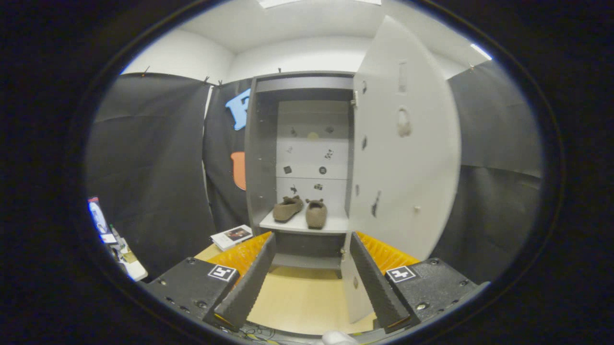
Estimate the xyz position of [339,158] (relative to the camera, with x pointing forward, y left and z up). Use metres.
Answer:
(0.740, -0.135, 0.088)

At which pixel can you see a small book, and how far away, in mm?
(231, 236), 752 mm

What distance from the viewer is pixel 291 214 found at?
1.999ft

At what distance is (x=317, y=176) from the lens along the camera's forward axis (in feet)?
2.492

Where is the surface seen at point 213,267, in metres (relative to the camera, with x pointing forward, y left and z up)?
(0.066, 0.064, -0.069)

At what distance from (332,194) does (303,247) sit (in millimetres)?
343

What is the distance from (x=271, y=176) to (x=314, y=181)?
21.2cm

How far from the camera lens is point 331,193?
0.764 meters

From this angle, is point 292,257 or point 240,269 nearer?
point 240,269

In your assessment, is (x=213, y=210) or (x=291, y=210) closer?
(x=291, y=210)

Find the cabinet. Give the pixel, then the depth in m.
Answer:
(261, 158), 0.609 m

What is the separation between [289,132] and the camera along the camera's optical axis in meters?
0.742

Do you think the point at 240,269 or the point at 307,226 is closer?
the point at 240,269

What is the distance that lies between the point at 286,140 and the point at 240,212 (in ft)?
2.372

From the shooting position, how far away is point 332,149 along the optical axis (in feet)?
2.419

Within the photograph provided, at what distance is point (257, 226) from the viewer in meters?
0.558

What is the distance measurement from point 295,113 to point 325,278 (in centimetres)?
95.6

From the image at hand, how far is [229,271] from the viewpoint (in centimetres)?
6.6

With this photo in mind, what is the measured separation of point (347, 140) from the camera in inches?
28.59

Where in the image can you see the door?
(406, 143)
